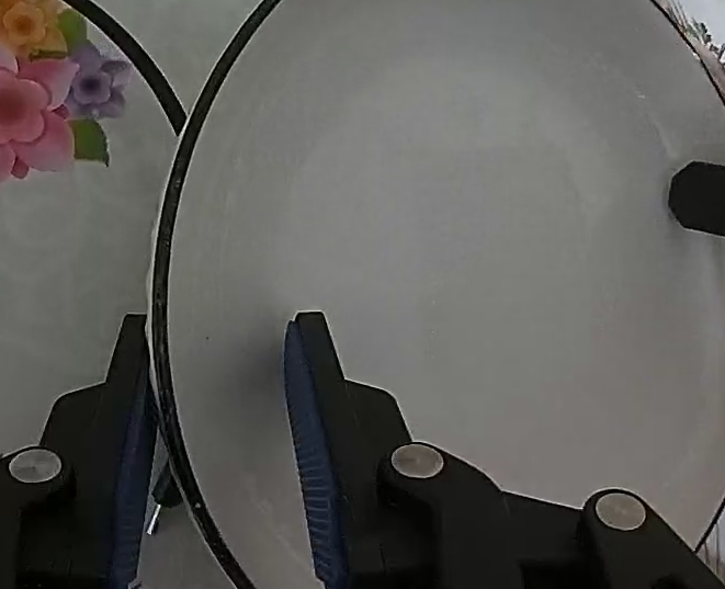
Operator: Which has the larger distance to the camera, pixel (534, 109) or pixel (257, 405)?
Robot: pixel (534, 109)
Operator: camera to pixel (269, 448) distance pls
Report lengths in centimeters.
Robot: 12.6
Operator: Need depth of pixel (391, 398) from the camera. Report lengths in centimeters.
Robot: 10.1
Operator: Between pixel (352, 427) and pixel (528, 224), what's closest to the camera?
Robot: pixel (352, 427)
